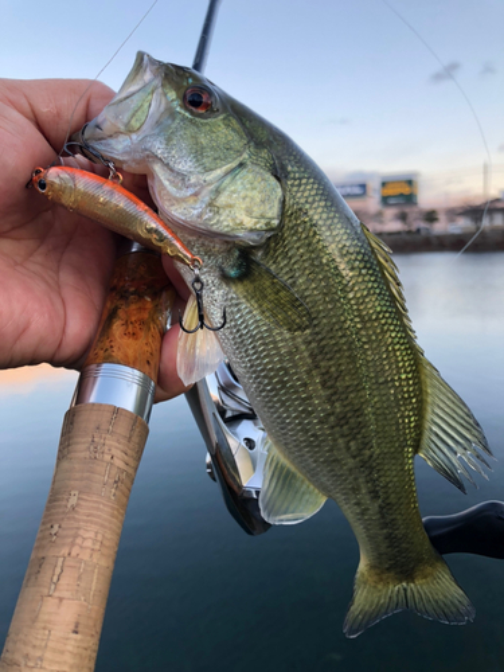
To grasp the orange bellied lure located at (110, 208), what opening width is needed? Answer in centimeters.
1.4

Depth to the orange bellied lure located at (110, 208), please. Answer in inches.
7.6

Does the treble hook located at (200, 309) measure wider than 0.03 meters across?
No

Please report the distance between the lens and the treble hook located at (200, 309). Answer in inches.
7.8

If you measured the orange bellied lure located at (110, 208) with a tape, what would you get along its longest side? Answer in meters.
0.062

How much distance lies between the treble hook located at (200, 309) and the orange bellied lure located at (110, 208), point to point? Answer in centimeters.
4.4

